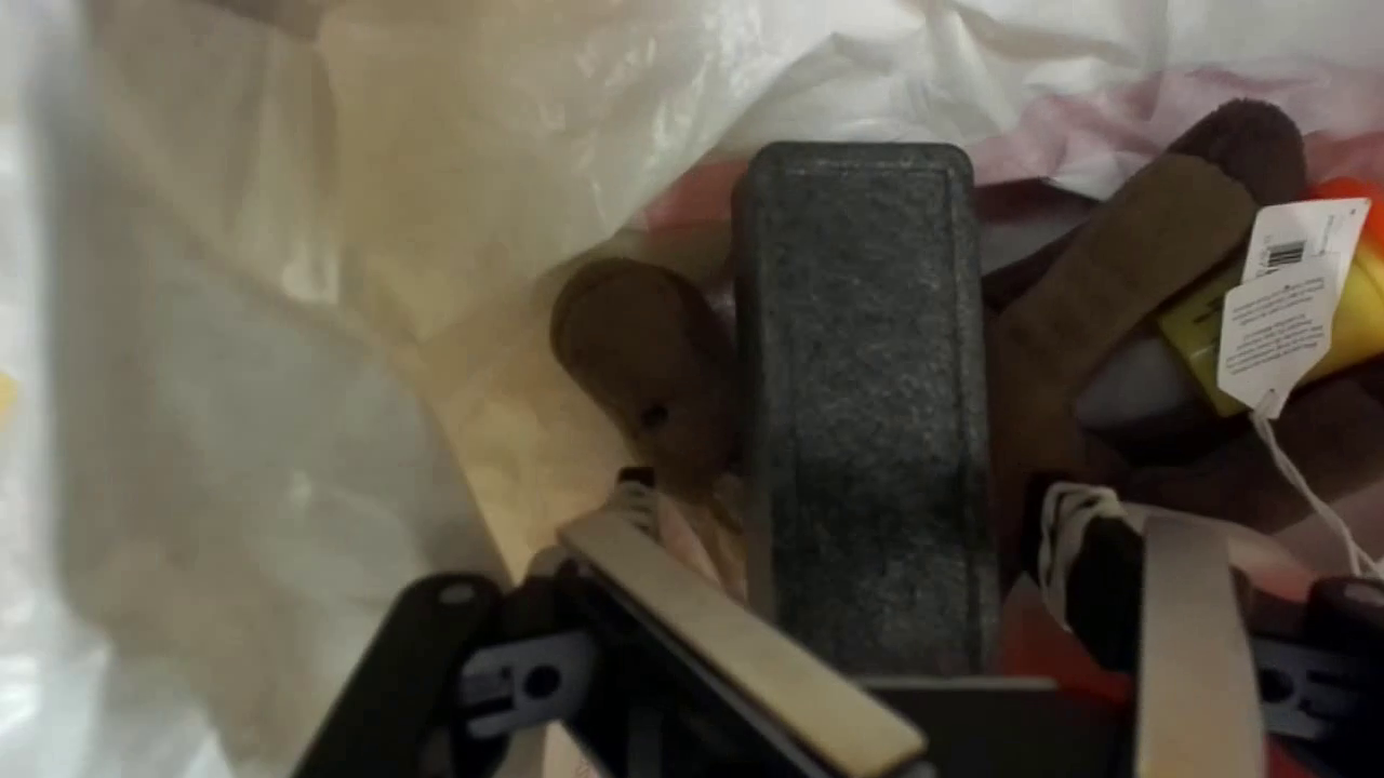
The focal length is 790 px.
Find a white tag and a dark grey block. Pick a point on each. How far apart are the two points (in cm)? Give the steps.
White tag: at (1280, 306), depth ≈ 17.9 cm
Dark grey block: at (857, 268), depth ≈ 15.2 cm
Gap across the image ≈ 10.0 cm
Depth gap = 17.9 − 15.2 = 2.7 cm
Straight-line distance = √(gap across the image² + depth gap²) = √(10.0² + 2.7²) = 10.4 cm
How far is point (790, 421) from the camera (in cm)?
14.9
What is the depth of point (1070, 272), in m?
0.178
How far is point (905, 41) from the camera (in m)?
0.172
